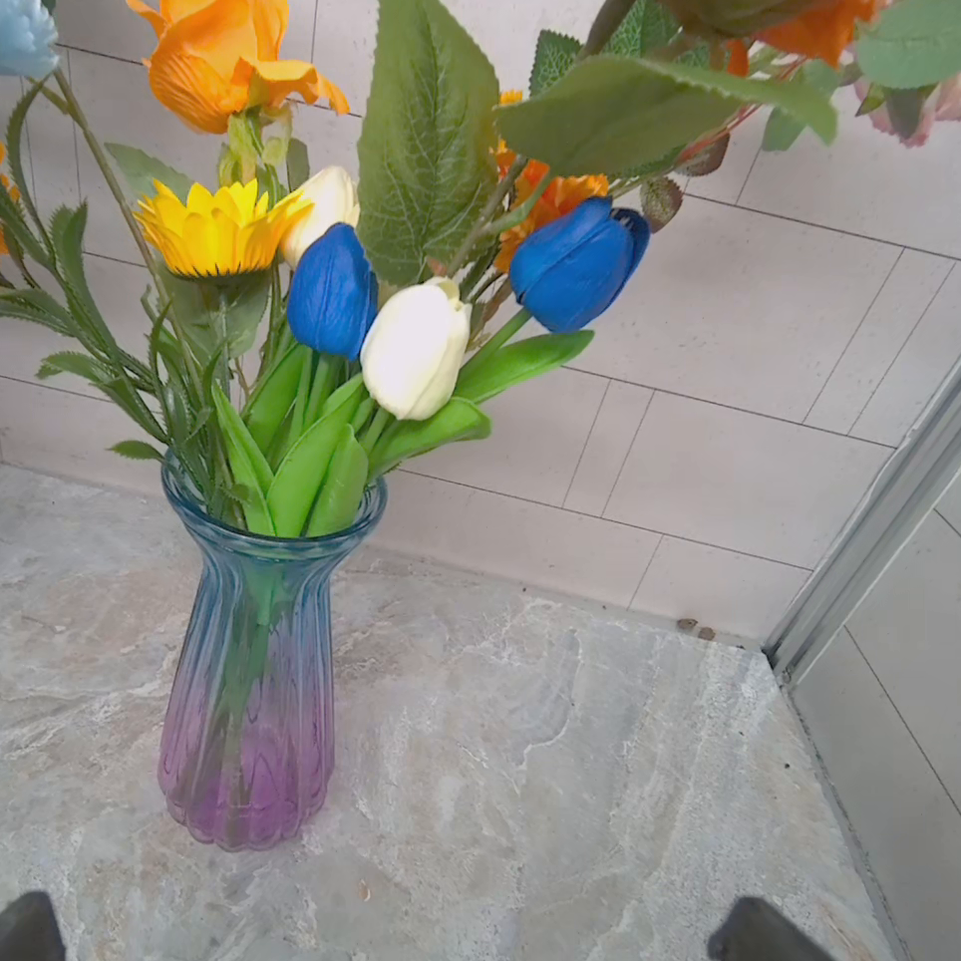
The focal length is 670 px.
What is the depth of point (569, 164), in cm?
20.7
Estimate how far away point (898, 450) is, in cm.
53.9
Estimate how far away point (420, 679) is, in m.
0.523
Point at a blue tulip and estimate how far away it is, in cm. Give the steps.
Position in the image: (570, 271)
Edges: (547, 226), (618, 297)
Span in pixels = √((618 - 547)² + (297 - 226)²) = 100 px
Physical span ≈ 3.1 cm
Distance from the camera = focal length · physical span / span in pixels = 670 · 3.1 / 100 = 20.8 cm
